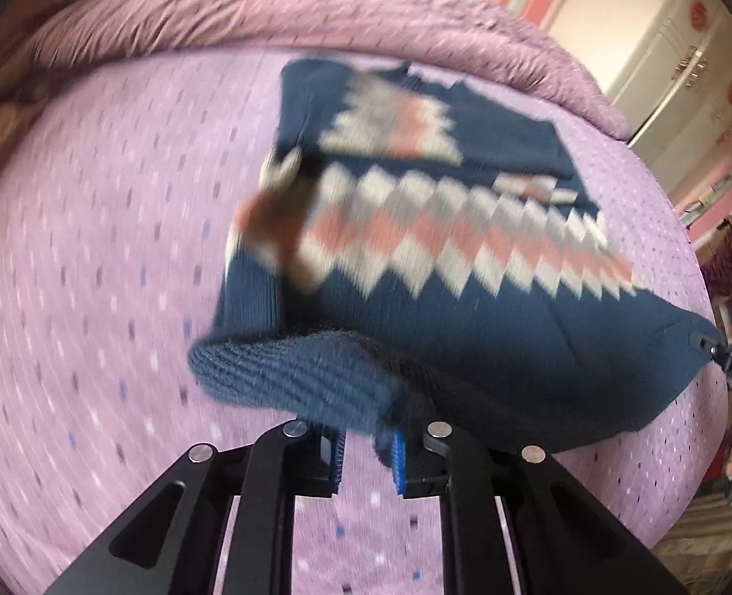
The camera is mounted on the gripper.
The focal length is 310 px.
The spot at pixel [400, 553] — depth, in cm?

Its depth is about 16.3 cm.

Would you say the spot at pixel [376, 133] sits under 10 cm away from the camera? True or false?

false

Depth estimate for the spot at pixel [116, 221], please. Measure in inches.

Roughly 8.9 in from the viewpoint.

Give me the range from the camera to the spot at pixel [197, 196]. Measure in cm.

Depth: 25.8 cm.

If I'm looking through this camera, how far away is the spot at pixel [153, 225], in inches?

9.2 in from the camera.

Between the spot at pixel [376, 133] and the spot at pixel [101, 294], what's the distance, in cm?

About 31.6 cm apart.

